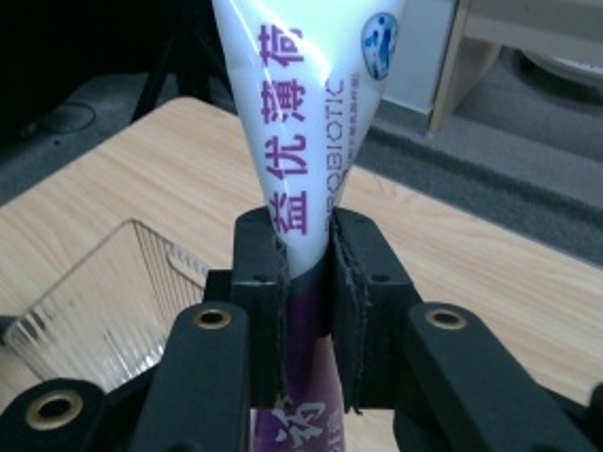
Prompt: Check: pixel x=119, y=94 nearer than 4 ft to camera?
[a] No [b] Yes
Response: a

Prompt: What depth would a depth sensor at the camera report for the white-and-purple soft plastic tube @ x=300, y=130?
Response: 0.3 ft

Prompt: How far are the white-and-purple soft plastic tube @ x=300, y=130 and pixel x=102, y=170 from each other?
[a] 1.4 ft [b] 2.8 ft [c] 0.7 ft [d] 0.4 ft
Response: a

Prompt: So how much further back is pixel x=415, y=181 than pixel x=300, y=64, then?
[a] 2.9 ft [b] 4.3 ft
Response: b

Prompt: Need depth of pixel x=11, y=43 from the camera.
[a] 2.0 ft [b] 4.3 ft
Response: b

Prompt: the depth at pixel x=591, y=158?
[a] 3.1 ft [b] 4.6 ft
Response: b

